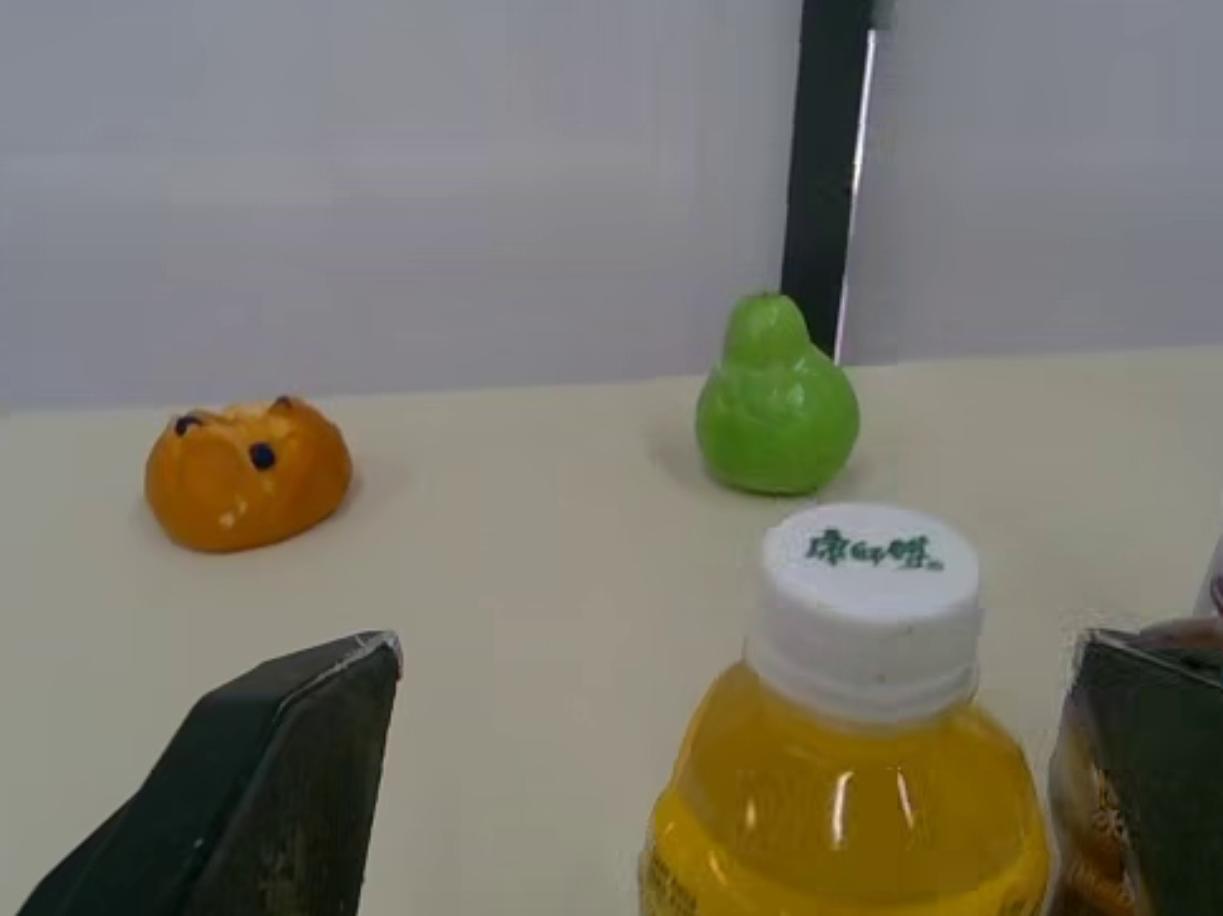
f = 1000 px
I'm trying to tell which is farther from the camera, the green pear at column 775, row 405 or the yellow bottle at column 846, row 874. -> The green pear sits farther back.
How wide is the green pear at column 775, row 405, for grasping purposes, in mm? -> Approximately 70mm.
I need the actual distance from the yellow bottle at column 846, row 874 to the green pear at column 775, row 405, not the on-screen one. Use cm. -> Roughly 33cm in a straight line.
